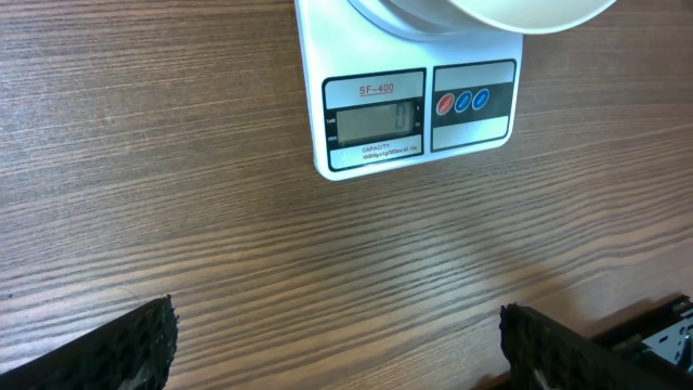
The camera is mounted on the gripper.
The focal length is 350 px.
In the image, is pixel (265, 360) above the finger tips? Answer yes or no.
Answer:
No.
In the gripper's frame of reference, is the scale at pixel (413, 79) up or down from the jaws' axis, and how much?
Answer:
4.2 cm up.
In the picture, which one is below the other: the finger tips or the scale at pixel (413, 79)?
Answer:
The finger tips.
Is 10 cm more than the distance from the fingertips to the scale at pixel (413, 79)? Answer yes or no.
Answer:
No.
